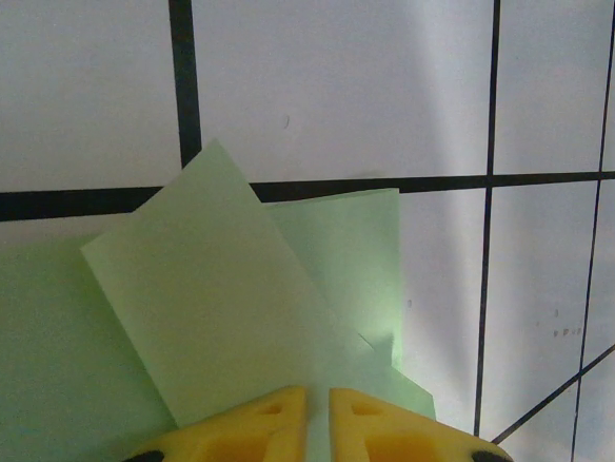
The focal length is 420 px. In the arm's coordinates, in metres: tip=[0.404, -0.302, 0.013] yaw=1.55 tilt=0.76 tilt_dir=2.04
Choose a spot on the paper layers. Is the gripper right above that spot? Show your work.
Paper layers: at (216, 306)
Going straight down, the gripper lands at: (309, 404)
Gap right in the image ≈ -0.023 m
Gap up in the image ≈ 0.027 m
Image right, in the arm's axes = (cos(yaw), sin(yaw)) = (cos(1.55), sin(1.55)) = (0.021, 1.000)
Image up, in the arm's axes = (-sin(yaw), cos(yaw)) = (-1.000, 0.021)
Move = gap right × image right + gap up × image up = -0.023 × (0.021, 1.000) + 0.027 × (-1.000, 0.021) = (-0.027, -0.022) m
Target = tip + move = (0.404, -0.302) + (-0.027, -0.022) = (0.377, -0.324) m
Distance to move = √((-0.027)² + (-0.022)²) = 0.035 m
Lined up (within 0.02 m)? 0.035 ≥ 0.02, so no
